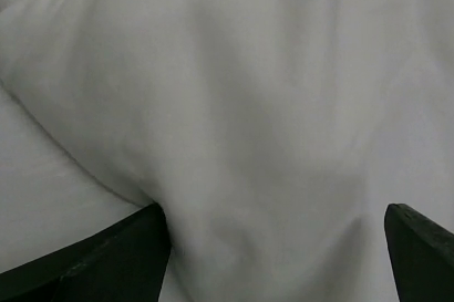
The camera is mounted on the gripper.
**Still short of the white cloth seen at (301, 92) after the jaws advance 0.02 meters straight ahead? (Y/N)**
Y.

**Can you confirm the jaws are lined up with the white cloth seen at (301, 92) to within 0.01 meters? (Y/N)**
N.

